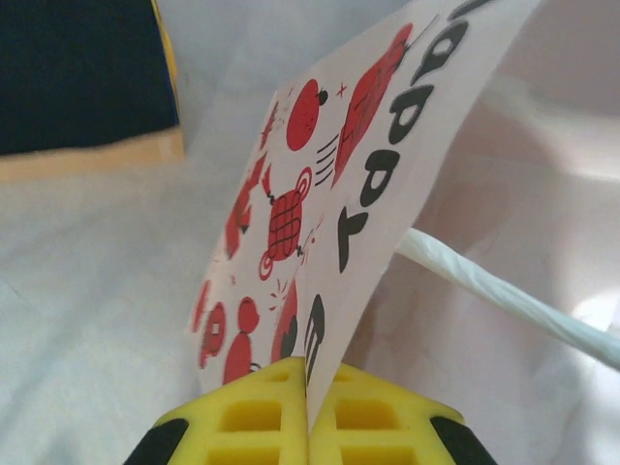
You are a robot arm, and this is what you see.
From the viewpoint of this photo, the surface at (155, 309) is 35 centimeters away.
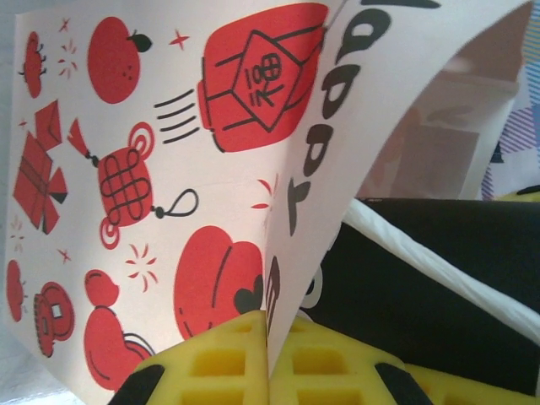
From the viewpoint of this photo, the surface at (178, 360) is 6 centimeters away.
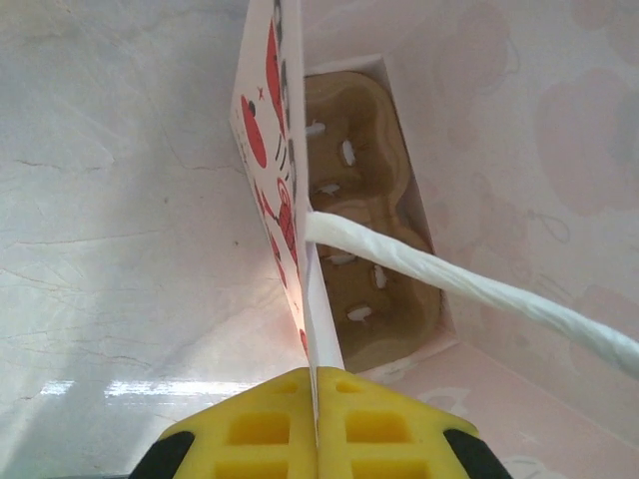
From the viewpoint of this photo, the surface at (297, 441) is 6 centimeters away.
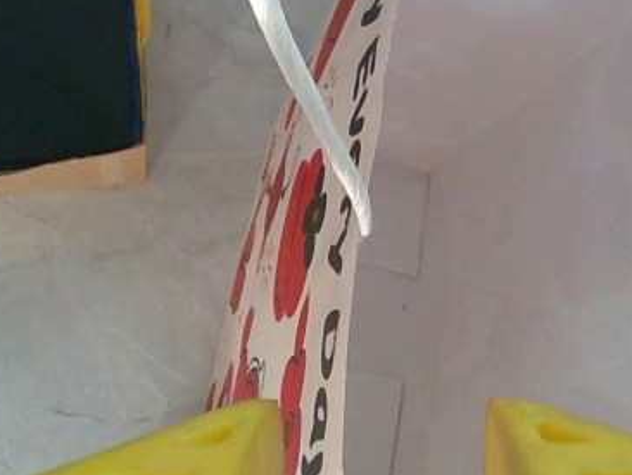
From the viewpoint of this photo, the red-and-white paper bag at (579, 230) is 26 centimeters away.
